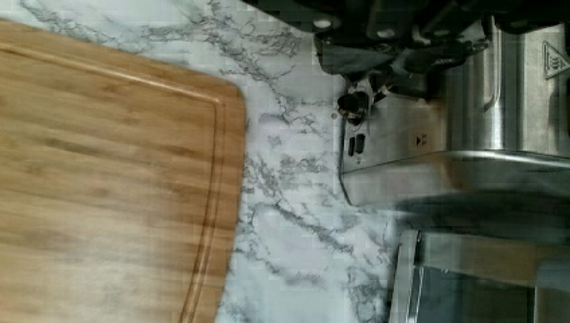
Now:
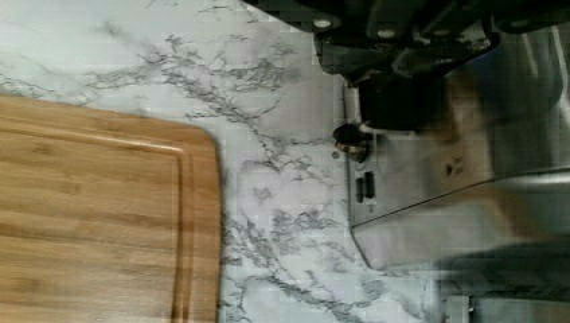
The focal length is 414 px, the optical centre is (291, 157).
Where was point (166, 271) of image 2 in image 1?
[201, 191]
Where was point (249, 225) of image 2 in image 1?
[262, 164]
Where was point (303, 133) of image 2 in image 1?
[310, 96]
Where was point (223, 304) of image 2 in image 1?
[238, 221]
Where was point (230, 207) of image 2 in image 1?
[249, 149]
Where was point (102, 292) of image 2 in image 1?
[154, 202]
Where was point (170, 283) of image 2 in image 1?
[203, 200]
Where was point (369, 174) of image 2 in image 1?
[360, 135]
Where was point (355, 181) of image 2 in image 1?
[349, 139]
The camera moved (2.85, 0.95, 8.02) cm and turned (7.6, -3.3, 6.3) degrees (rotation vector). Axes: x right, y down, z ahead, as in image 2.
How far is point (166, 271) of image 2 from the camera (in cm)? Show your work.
Same point in image 1: (201, 191)
Lens distortion: small
With the camera's turn undone = (201, 191) rotated by (-7.6, 3.3, -6.3) degrees = (231, 255)
Shift in x = 231 - 166 = 65 px
Pixels from centre = 231 - 291 = -60 px
Depth = (focal length * move right - pixels from centre * move ahead) / shift = (414 * 2.85 - (-60) * 8.02) / 65 = (1179.9 - (-481.2)) / 65 = 1661.1 / 65 = 25.6 cm
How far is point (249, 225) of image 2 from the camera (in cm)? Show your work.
Same point in image 1: (262, 164)
Lens distortion: small
With the camera's turn undone = (262, 164) rotated by (-7.6, 3.3, -6.3) degrees = (290, 221)
Shift in x = 290 - 249 = 41 px
Pixels from centre = 290 - 291 = -1 px
Depth = (focal length * move right - pixels from centre * move ahead) / shift = (414 * 2.85 - (-1) * 8.02) / 41 = (1179.9 - (-8.02)) / 41 = 1187.92 / 41 = 29.0 cm
